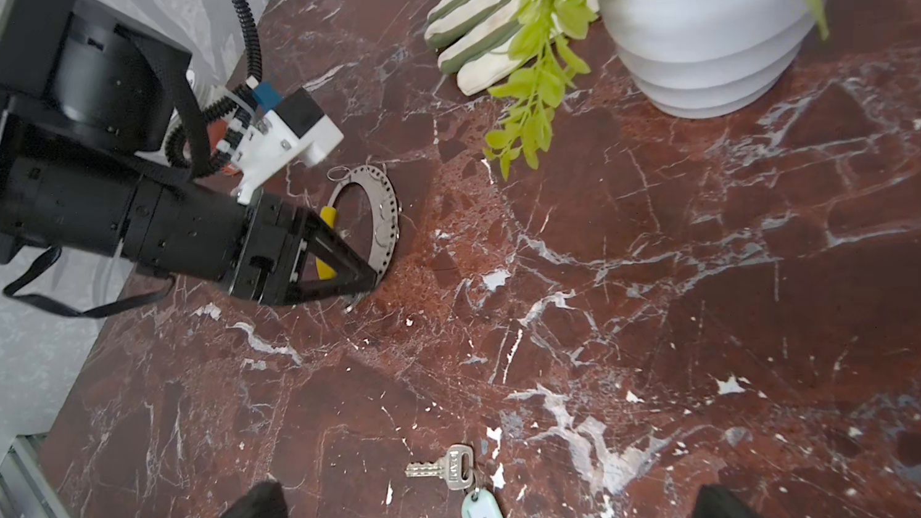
### Which side should the flower pot at column 706, row 36 be moved toward, right or left in this photo, to come in line with the gripper?
[1] right
[2] left
2

### Pick the flower pot at column 706, row 36 as your reference: is the silver key to the left or to the right in the frame?
[1] left
[2] right
1

### Take the silver key as the reference point: in the frame, is the flower pot at column 706, row 36 up or down from it?
[1] down
[2] up
2

### Does a forward move of 30 centimetres take the gripper's fingertips past the flower pot at column 706, row 36?
[1] No
[2] Yes
2

